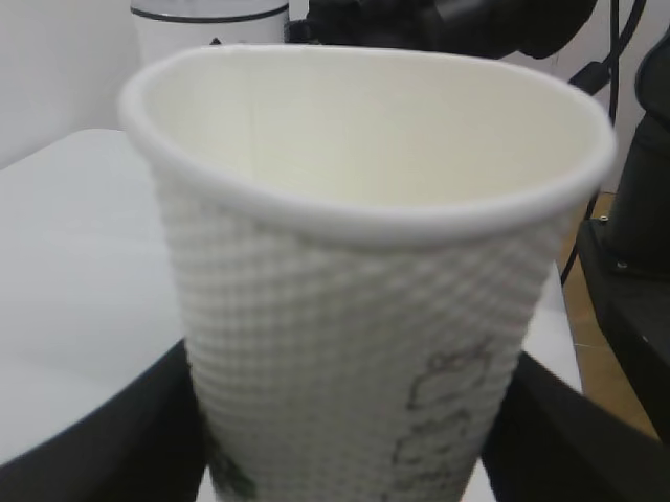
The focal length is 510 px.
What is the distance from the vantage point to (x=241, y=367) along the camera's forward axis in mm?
73

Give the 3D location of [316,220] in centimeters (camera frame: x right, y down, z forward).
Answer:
(-0.2, -0.2, 5.5)

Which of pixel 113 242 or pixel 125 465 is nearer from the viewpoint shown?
pixel 125 465

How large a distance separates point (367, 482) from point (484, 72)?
3.03 inches

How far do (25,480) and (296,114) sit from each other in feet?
0.261

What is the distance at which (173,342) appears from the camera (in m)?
0.355

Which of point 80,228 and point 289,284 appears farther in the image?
point 80,228

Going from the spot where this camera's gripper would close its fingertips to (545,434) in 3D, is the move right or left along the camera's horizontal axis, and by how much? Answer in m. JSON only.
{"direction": "right", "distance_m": 0.031}

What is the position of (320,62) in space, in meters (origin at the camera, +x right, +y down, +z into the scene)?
(-0.003, -0.036, 0.108)

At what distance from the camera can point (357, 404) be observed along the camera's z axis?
0.233 feet

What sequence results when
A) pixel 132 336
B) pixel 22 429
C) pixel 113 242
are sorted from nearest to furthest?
pixel 22 429 → pixel 132 336 → pixel 113 242

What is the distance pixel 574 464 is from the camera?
7.2cm

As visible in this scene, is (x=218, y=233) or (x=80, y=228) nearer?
(x=218, y=233)

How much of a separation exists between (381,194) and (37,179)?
0.563 m

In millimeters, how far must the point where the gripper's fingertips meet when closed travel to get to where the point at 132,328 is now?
288

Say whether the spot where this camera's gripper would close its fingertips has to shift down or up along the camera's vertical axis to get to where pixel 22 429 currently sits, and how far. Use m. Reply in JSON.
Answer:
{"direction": "down", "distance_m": 0.079}

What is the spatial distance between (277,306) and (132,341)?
0.327 m

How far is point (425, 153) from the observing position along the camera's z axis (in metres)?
0.114

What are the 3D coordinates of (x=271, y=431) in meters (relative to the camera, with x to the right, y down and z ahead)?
(-0.010, 0.030, 0.077)

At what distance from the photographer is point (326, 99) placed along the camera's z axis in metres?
0.111

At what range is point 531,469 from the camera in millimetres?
88

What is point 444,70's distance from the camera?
0.346 feet

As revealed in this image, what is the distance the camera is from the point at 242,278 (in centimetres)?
6.4

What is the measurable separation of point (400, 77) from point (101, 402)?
28.8cm

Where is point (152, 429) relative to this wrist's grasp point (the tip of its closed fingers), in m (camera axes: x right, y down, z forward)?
(-0.031, -0.001, -0.038)

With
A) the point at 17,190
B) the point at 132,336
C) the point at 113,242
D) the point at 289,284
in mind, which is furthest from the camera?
the point at 17,190

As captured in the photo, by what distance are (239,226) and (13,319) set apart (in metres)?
0.389
